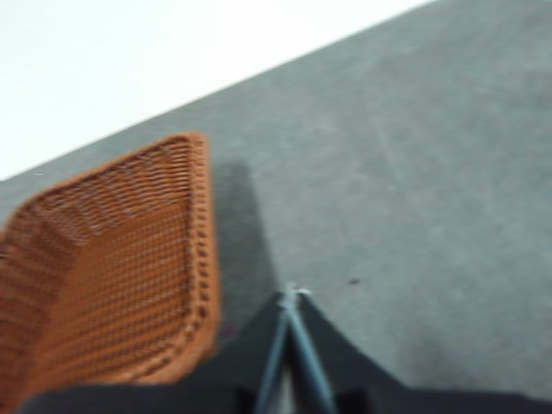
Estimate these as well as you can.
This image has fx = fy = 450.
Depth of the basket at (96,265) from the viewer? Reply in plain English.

The camera's distance to the basket at (96,265) comes out to 40.5 centimeters.

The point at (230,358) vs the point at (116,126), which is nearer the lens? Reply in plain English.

Of the point at (230,358) and the point at (116,126), the one in front from the camera's view is the point at (230,358).

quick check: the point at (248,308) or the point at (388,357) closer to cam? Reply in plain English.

Between the point at (248,308) and the point at (388,357), the one closer to the camera is the point at (388,357).

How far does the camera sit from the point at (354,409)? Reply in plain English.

The point at (354,409) sits 6.0 centimeters from the camera.

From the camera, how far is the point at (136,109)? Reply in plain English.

From the viewpoint of this photo, the point at (136,109) is 73.6 centimeters away.

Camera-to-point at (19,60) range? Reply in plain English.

From where the picture was taken, the point at (19,60) is about 66.9 centimeters away.

